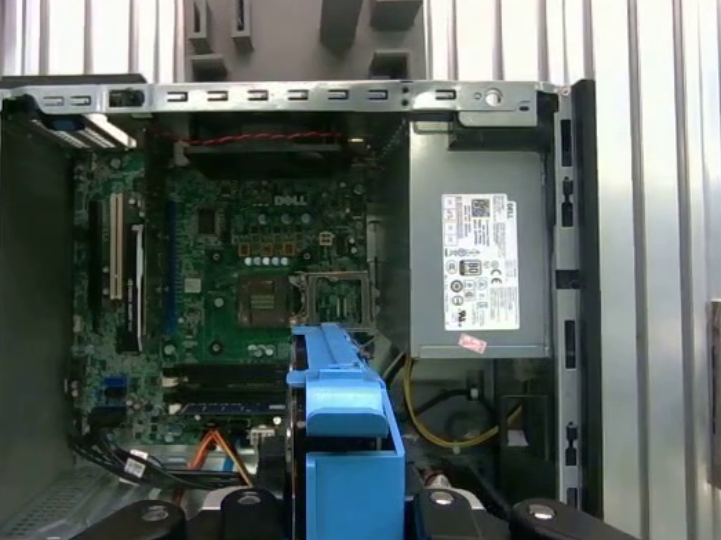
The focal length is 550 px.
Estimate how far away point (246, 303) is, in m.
0.450
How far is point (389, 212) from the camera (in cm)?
39.0
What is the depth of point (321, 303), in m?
0.449
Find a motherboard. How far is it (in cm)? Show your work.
Location: (197, 277)
Endpoints: (75, 294), (372, 304)
Size in the image = sqrt((372 - 75)^2 + (304 - 294)^2) = 297 px
Physical size ≈ 24.4 cm
Depth = focal length * physical size / size in the image = 550 * 24.4 / 297 = 45.2 cm
